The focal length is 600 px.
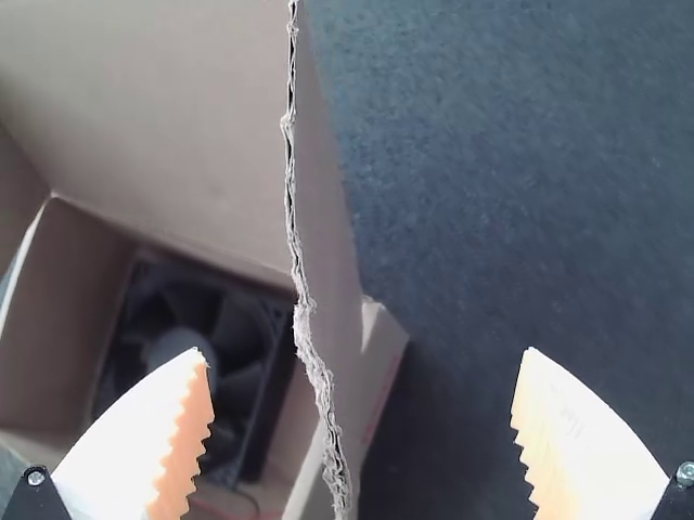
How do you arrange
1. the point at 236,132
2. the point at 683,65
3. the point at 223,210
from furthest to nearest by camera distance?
1. the point at 683,65
2. the point at 223,210
3. the point at 236,132

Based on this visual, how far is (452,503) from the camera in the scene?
0.870 feet

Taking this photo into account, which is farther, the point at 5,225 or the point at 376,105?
the point at 376,105

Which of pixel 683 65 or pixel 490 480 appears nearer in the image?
pixel 490 480

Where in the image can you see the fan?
(185, 347)

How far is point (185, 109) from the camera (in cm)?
16.5

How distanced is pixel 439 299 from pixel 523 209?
63 millimetres

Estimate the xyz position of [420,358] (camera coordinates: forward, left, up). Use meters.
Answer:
(0.287, -0.031, -0.041)

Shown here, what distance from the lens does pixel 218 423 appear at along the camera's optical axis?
27.0 centimetres

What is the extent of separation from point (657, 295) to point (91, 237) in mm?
296

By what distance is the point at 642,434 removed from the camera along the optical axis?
0.829 ft

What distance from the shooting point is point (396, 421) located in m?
0.28

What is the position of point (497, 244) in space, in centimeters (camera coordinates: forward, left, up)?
(29.3, -7.1, 1.4)

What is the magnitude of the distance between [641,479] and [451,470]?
0.605ft

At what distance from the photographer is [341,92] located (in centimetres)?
33.4

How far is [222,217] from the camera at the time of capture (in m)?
0.22

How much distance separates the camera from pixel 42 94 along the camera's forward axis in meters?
0.18

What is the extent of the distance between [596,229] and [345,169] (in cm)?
13.8
